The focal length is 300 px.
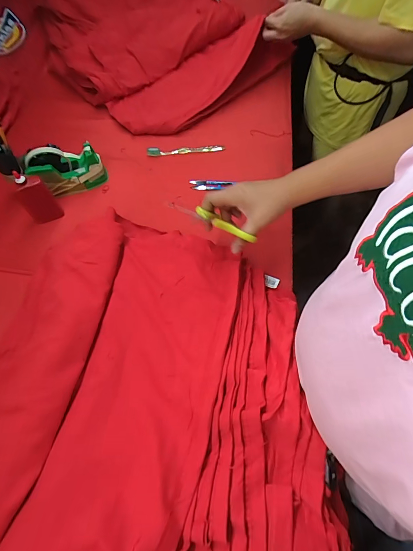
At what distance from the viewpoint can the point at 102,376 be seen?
0.428 meters

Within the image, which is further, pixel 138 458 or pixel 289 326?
pixel 289 326

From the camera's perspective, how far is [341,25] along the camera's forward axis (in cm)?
65.7

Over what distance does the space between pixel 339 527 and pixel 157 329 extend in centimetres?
35.1

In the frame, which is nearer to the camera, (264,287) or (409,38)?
(264,287)

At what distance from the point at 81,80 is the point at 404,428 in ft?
2.997

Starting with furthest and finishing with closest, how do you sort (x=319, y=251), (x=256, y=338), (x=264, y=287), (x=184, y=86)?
(x=319, y=251), (x=184, y=86), (x=264, y=287), (x=256, y=338)

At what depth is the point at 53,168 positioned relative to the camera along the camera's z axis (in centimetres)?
59.5

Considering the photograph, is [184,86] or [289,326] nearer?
[289,326]

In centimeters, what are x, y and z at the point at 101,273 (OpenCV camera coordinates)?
(-16.4, -0.3, 46.3)

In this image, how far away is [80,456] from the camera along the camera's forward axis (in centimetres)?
38.1

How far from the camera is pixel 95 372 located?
1.414 feet

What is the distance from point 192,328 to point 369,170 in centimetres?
34.1

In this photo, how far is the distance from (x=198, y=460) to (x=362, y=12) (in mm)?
943

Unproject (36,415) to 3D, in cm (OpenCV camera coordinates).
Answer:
(-22.5, 18.5, 39.4)

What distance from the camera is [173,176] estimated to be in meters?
0.665

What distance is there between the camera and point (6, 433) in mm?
387

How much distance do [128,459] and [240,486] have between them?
0.145 meters

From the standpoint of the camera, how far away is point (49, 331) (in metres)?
0.434

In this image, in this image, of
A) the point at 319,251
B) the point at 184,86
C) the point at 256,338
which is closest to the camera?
the point at 256,338

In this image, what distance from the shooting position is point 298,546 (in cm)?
35.7

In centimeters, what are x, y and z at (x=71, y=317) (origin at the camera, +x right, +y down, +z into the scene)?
(-19.9, 6.2, 43.9)

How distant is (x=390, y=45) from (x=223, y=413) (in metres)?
0.781
